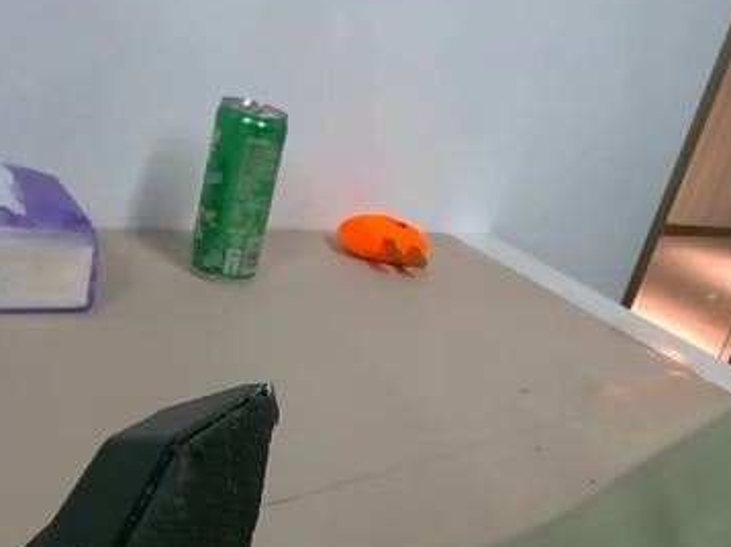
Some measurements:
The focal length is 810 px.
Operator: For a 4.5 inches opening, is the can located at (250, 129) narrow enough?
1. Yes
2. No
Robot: 1.
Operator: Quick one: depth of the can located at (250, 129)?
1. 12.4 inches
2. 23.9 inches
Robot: 2.
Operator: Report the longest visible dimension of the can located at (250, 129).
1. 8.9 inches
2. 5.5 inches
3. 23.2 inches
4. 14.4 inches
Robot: 2.
